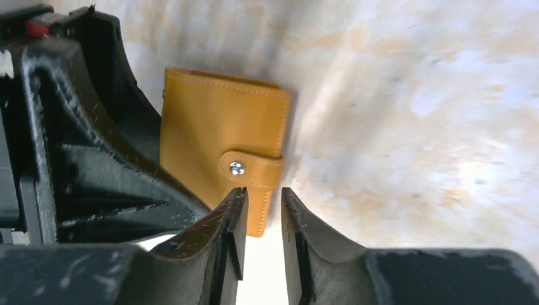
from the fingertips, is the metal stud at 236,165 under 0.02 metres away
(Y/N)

N

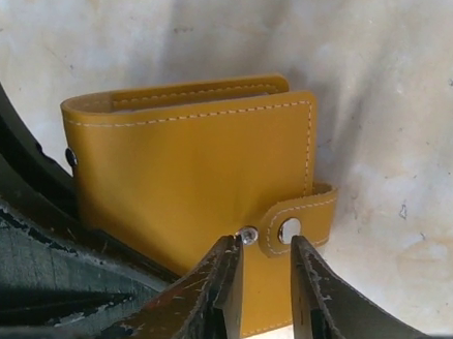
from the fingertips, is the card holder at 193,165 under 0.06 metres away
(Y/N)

Y

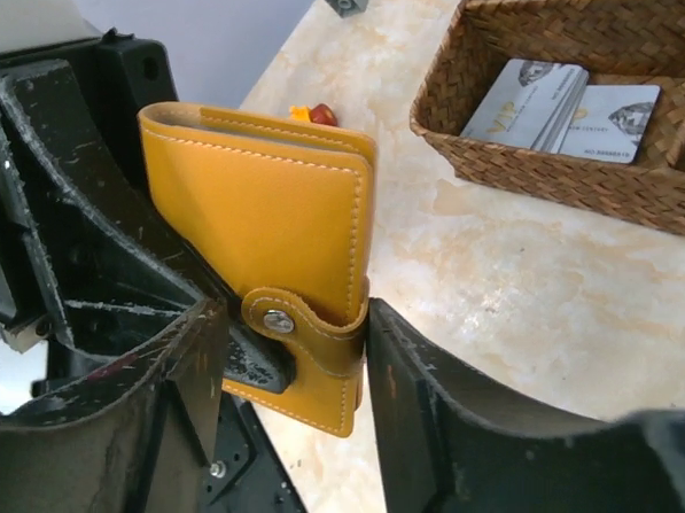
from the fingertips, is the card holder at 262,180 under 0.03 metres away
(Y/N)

N

